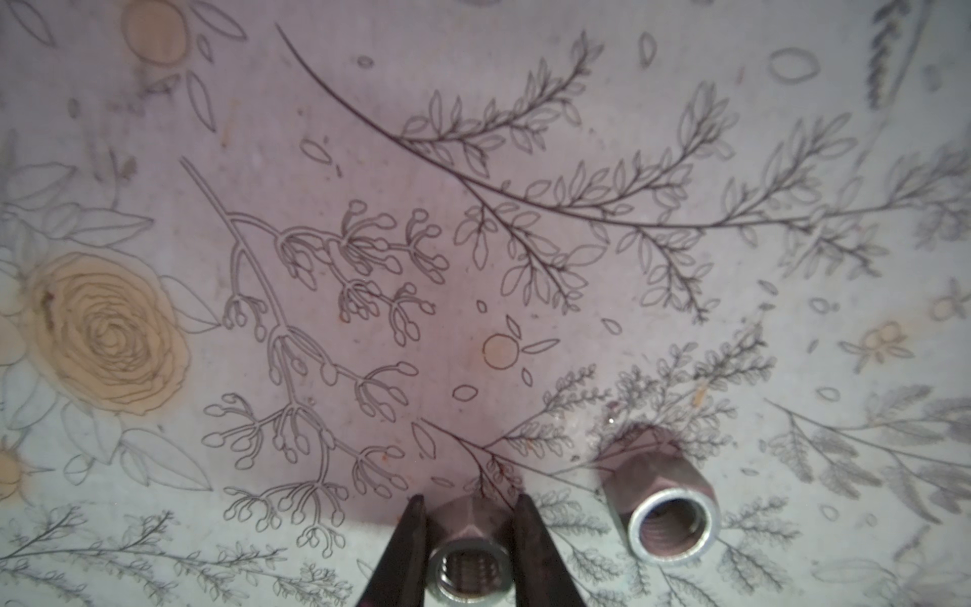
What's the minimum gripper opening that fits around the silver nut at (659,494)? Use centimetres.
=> 2.5
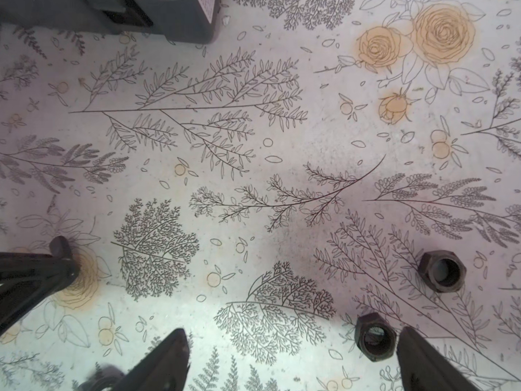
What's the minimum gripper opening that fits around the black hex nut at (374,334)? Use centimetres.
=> 2.2
